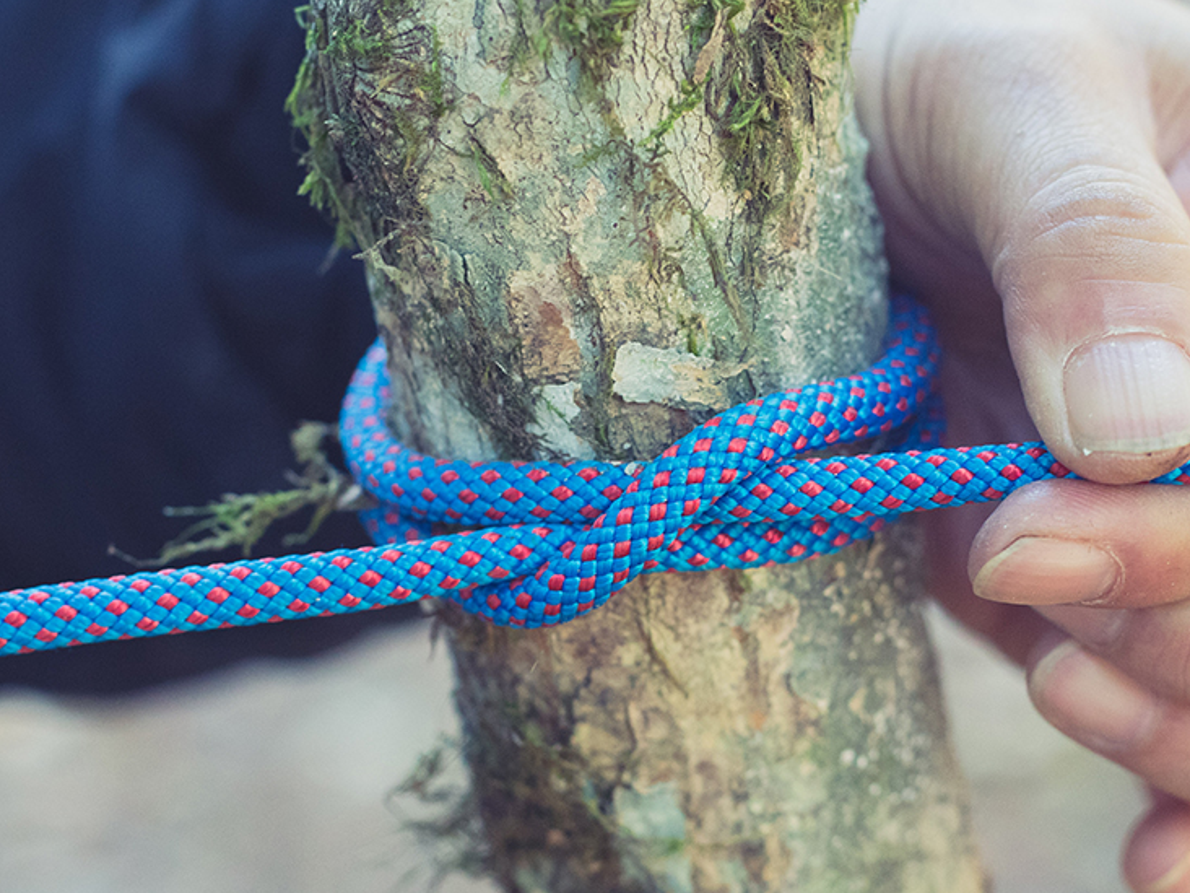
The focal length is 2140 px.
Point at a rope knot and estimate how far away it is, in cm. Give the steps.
Pixel: (657, 493)
Edges: (374, 527), (935, 436)
Span in pixels = √((935 - 374)² + (527 - 436)²) = 568 px
True span ≈ 6.2 cm
Distance from the camera = focal length · true span / span in pixels = 2140 · 6.2 / 568 = 23.4 cm
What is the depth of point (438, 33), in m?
0.215
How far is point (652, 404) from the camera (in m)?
0.235
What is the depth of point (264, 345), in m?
0.352
